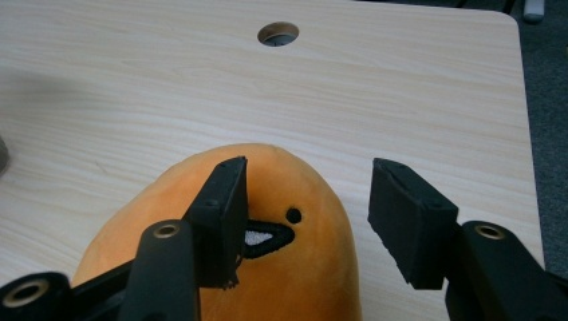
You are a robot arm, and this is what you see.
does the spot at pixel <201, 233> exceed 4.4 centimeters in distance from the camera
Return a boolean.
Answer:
True
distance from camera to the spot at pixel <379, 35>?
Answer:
32.4 centimeters.
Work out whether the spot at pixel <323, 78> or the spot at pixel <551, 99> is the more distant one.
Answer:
It's the spot at pixel <551, 99>.
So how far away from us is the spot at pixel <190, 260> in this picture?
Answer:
That's 5.7 centimeters.
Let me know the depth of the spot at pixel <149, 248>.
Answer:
6.1 centimeters, roughly.
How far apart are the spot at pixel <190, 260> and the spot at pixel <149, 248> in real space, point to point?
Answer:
I'd say 1.1 centimeters.
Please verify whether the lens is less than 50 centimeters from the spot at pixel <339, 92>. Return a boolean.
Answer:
True
